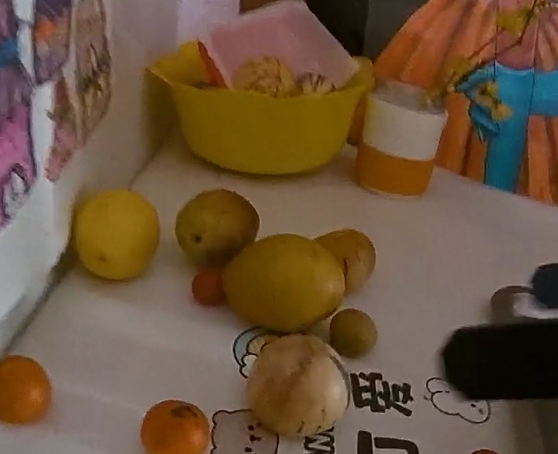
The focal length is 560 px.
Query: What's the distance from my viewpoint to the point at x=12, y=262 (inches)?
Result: Looks like 9.5 inches.
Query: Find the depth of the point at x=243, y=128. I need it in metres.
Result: About 0.478 metres.
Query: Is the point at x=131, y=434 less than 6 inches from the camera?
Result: No.
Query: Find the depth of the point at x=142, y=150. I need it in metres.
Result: About 0.513 metres from the camera.
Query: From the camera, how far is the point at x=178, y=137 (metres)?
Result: About 0.609 metres.
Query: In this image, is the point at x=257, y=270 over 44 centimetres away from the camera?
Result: No.
